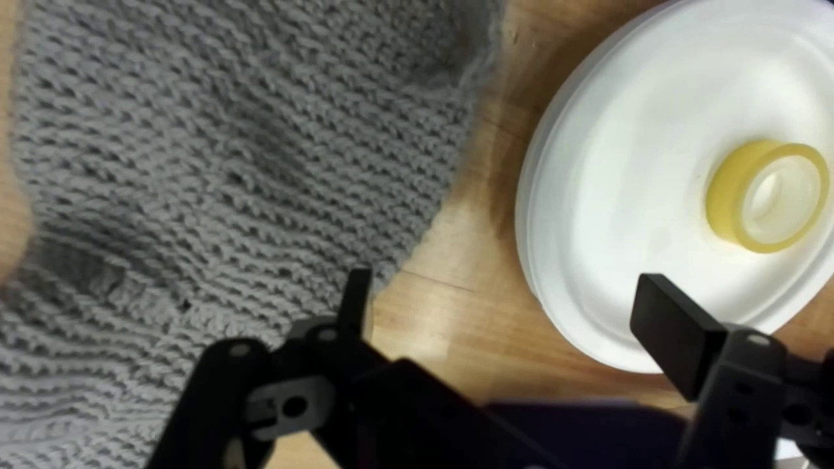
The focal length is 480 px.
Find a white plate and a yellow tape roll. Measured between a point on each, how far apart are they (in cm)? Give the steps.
White plate: at (626, 247), depth ≈ 20.0 cm
Yellow tape roll: at (767, 195), depth ≈ 20.0 cm
Offset in the image plane ≈ 6.3 cm
Depth offset = 20.0 - 20.0 = 0.0 cm
Distance = sqrt(offset in the image plane^2 + depth offset^2) = sqrt(6.3^2 + 0.0^2) = 6.3 cm
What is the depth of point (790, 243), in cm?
20.0
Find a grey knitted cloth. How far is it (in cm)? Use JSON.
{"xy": [215, 169], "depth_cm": 15.0}
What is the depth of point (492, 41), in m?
0.133
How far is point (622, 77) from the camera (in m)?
0.162
